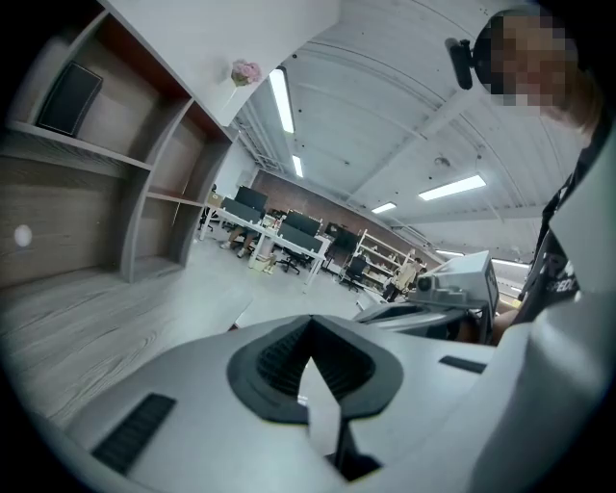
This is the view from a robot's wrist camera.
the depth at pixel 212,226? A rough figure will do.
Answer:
Approximately 334 cm
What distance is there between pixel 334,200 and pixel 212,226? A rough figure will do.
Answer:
Approximately 359 cm
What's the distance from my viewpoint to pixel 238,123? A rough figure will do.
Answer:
Approximately 260 cm
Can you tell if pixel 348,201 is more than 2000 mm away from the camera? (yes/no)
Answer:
Yes
